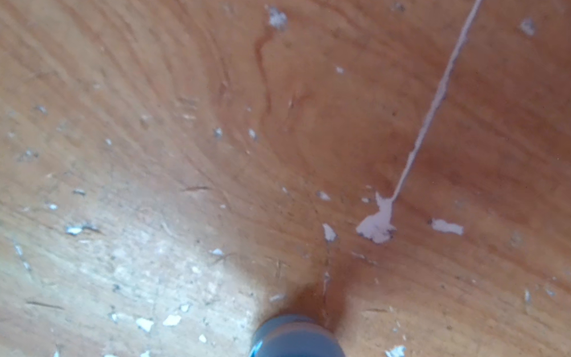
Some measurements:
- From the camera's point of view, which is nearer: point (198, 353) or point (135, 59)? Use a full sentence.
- Looking at point (198, 353) and point (135, 59), the camera sits closer to point (135, 59).
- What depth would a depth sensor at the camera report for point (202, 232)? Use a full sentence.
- Point (202, 232) appears at a camera distance of 0.109 m.
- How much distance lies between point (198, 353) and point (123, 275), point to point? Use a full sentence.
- The Euclidean distance from point (198, 353) to point (123, 275) measures 0.033 m.
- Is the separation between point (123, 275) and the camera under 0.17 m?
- yes
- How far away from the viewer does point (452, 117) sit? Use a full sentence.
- The distance between the lens and point (452, 117) is 0.101 m.
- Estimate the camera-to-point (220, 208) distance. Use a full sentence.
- The range from the camera to point (220, 208) is 0.107 m.
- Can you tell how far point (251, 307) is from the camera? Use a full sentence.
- The depth of point (251, 307) is 0.116 m.
